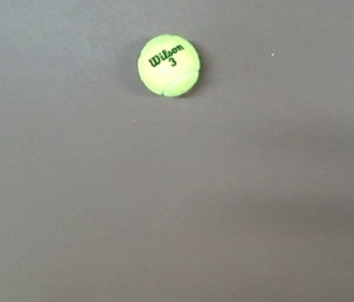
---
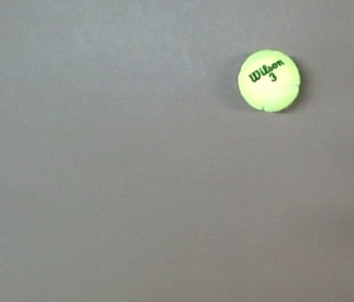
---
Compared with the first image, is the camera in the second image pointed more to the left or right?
left
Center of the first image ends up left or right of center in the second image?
right
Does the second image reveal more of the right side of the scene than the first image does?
no
